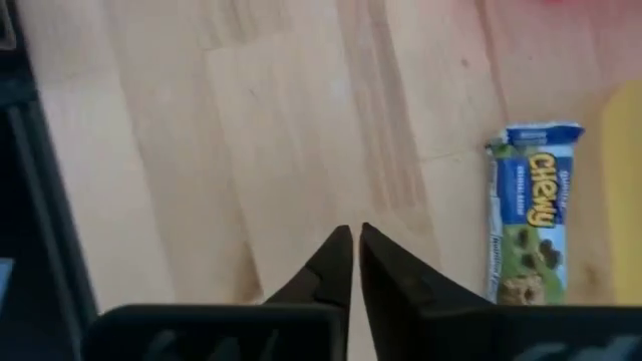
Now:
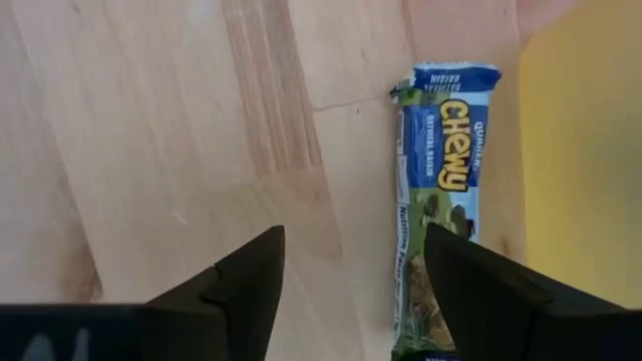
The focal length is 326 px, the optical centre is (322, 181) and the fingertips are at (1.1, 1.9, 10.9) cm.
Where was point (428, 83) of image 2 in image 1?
[519, 139]
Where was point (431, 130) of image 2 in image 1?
[522, 178]
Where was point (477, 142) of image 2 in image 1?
[564, 188]
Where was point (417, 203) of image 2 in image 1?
[509, 235]
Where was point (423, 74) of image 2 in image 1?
[515, 133]
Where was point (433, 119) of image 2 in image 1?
[523, 169]
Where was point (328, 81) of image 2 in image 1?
[432, 137]
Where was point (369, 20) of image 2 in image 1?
[465, 87]
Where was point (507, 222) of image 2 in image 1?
[596, 254]
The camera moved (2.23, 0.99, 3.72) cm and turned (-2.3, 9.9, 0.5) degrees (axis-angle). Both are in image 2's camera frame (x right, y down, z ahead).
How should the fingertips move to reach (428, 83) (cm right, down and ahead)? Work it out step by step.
Match in image 1: (519, 139)
Lens distortion: small
With the camera's turn undone = (519, 139) rotated by (2.3, -9.9, -0.5) degrees = (449, 128)
Disparity in y = 128 - 83 = 45 px
Pixels from centre = 128 - 181 = -53 px
Depth = (focal length * move down - pixels from centre * move ahead) / disparity = (326 * 0.99 - (-53) * 3.72) / 45 = (322.74 - (-197.16)) / 45 = 519.9 / 45 = 11.6 cm
Right of the camera = (x - centre x) * depth / focal length = (428 - 322) * 11.6 / 326 = 3.8 cm
Down from the camera = (y - centre y) * depth / focal length = (83 - 181) * 11.6 / 326 = -3.5 cm
From the fingertips = (right, down, depth) - fingertips = (3.8, -3.5, 11.6) - (1.1, 1.9, 10.9) = (2.7, -5.4, 0.7) cm
Between the fingers? no
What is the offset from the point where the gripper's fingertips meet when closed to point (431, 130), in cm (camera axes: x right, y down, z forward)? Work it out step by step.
Match in image 1: (522, 178)
Lens distortion: small
With the camera's turn undone = (522, 178) rotated by (2.3, -9.9, -0.5) degrees = (451, 164)
Disparity in y = 164 - 130 = 34 px
Pixels from centre = 164 - 181 = -17 px
Depth = (focal length * move down - pixels from centre * move ahead) / disparity = (326 * 0.99 - (-17) * 3.72) / 34 = (322.74 - (-63.24)) / 34 = 385.98 / 34 = 11.4 cm
Right of the camera = (x - centre x) * depth / focal length = (431 - 322) * 11.4 / 326 = 3.8 cm
Down from the camera = (y - centre y) * depth / focal length = (130 - 181) * 11.4 / 326 = -1.8 cm
From the fingertips = (right, down, depth) - fingertips = (3.8, -1.8, 11.4) - (1.1, 1.9, 10.9) = (2.7, -3.7, 0.5) cm
Between the fingers? no
